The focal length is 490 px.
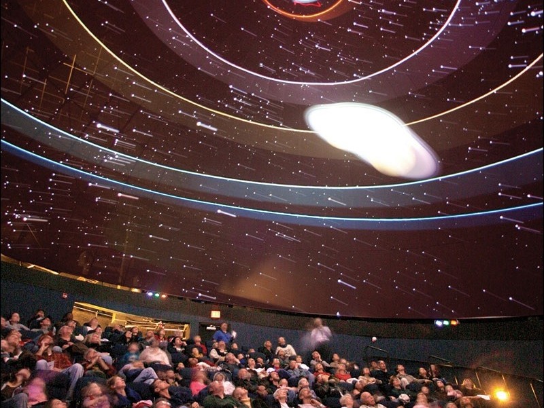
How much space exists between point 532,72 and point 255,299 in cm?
517

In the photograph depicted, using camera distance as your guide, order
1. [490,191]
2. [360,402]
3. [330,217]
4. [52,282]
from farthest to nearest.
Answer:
1. [330,217]
2. [490,191]
3. [360,402]
4. [52,282]

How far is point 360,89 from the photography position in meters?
7.34

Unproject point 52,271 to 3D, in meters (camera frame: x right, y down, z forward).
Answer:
(-1.72, 0.53, 3.81)

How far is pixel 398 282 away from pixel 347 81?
3.85 metres

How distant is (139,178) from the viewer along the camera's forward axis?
9.15m

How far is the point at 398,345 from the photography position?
778 cm

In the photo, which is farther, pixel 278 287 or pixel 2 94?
pixel 278 287

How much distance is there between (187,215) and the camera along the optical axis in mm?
9562

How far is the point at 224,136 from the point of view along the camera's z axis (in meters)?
8.78

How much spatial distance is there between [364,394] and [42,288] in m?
3.49

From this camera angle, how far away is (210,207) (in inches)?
386

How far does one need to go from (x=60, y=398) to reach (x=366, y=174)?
6845 millimetres

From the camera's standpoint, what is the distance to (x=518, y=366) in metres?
6.31

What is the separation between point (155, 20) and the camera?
20.1 feet

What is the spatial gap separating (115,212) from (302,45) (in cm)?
425

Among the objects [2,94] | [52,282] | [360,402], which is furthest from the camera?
[360,402]

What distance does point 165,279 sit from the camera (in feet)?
28.1

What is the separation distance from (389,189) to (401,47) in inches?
141

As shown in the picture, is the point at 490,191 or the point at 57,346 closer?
the point at 57,346

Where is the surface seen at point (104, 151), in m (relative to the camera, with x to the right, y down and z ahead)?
(-2.87, -0.90, 8.34)

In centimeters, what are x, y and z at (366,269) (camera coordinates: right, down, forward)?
(180, 125, 930)

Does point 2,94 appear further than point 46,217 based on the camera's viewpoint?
No
